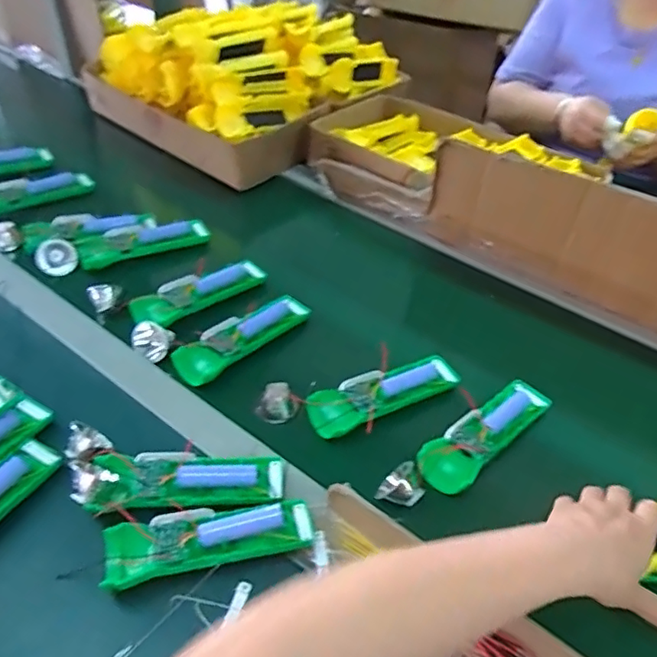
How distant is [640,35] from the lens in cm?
101.3

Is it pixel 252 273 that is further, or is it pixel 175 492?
pixel 252 273

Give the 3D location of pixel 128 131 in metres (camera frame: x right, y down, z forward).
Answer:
(-0.350, -0.344, 0.996)

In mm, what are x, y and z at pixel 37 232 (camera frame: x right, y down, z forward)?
(-389, -128, 764)

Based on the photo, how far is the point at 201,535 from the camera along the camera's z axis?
45.1 centimetres

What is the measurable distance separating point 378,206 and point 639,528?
58.9 centimetres

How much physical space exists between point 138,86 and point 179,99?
0.080 m

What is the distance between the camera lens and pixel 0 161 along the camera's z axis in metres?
0.901

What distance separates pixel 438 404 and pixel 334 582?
13.67 inches

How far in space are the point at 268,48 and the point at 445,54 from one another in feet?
2.871

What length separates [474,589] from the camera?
324mm

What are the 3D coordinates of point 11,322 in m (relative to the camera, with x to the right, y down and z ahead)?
(-0.354, -0.007, 0.636)

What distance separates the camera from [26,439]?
0.536 metres

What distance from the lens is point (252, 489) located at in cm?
49.5

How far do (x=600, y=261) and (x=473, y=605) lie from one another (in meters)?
0.506

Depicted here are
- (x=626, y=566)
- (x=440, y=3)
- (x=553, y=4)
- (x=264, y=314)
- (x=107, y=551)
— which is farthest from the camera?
(x=440, y=3)

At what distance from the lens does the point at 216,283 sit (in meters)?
0.691

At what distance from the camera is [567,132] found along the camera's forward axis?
96.4cm

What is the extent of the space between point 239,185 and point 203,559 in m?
0.607

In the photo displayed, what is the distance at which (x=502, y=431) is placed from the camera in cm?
55.5

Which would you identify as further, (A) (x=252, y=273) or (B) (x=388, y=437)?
(A) (x=252, y=273)

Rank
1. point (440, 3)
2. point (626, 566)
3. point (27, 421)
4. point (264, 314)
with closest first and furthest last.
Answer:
point (626, 566) < point (27, 421) < point (264, 314) < point (440, 3)

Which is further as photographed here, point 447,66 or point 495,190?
point 447,66
